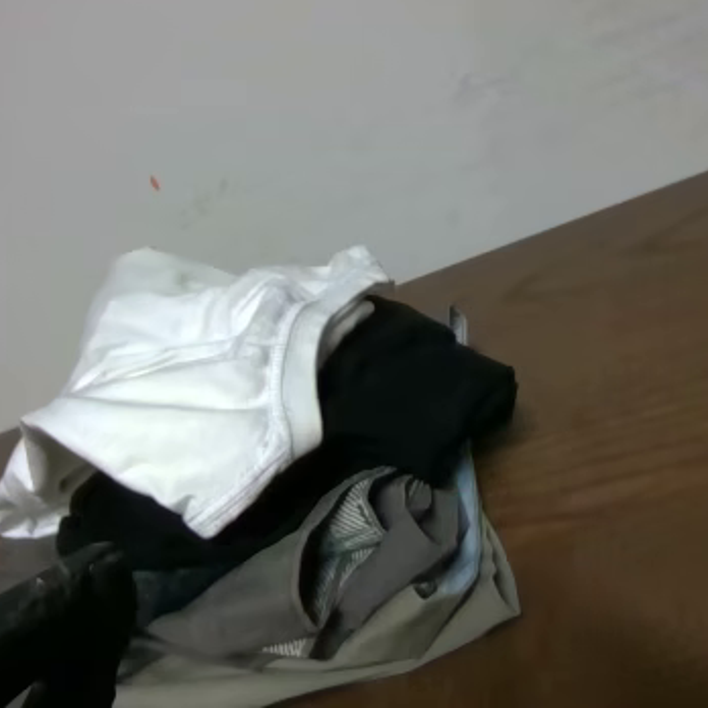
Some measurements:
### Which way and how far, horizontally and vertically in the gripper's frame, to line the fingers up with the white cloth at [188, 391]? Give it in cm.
Left by 11.2 cm; down by 7.4 cm.

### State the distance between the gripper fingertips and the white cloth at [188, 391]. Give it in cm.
22.3 cm.

